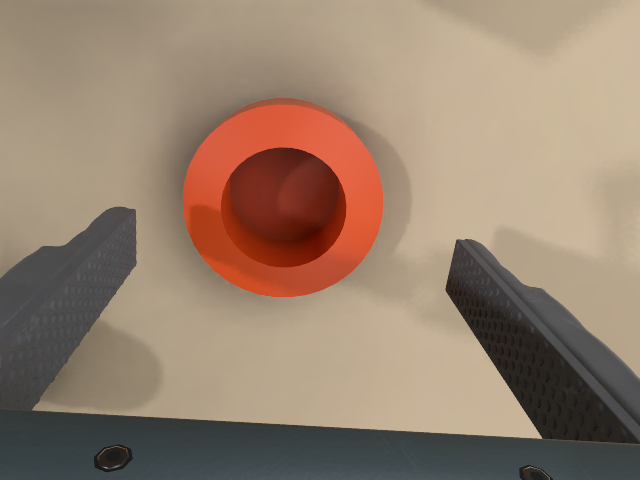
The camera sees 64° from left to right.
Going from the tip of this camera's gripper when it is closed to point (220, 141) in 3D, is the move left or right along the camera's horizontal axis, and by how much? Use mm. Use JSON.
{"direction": "left", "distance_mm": 35}

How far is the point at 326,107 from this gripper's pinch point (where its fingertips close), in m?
0.088

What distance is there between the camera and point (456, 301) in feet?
0.661

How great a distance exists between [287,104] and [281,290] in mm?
90

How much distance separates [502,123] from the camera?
26.5cm

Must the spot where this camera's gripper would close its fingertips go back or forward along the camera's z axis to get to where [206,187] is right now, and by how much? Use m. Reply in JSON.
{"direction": "forward", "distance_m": 0.023}

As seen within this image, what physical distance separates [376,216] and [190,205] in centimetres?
8.7

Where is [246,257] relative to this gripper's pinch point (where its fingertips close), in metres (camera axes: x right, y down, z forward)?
(-0.026, 0.004, 0.034)

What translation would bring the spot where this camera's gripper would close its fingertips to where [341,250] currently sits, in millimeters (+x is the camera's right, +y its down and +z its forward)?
(19, 0, 37)

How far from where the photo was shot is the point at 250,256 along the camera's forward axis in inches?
9.60

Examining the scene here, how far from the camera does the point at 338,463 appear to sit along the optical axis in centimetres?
7.1

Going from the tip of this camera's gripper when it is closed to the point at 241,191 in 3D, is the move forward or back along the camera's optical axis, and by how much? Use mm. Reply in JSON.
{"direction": "forward", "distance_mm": 61}

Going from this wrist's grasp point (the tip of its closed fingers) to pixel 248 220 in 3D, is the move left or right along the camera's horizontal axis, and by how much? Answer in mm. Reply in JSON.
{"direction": "left", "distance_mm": 30}

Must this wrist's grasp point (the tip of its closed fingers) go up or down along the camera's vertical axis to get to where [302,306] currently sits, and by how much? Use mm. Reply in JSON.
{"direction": "down", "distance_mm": 34}

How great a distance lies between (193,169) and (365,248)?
0.292 ft

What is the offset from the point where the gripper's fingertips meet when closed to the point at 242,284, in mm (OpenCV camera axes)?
(-29, 17, 42)

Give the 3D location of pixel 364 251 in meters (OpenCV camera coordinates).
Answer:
(0.022, 0.006, 0.248)

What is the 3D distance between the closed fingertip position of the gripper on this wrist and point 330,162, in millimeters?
47

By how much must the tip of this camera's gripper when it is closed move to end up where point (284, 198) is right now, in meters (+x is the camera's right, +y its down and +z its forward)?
(-0.010, -0.027, 0.064)

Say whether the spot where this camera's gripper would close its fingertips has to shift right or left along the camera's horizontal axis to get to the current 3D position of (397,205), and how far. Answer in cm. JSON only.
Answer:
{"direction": "right", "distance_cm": 5.1}
